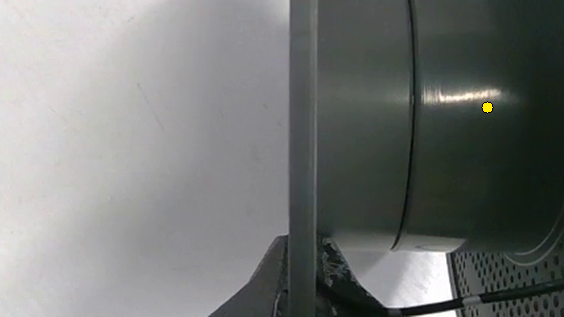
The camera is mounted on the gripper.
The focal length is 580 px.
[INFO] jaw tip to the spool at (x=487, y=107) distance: 6 cm
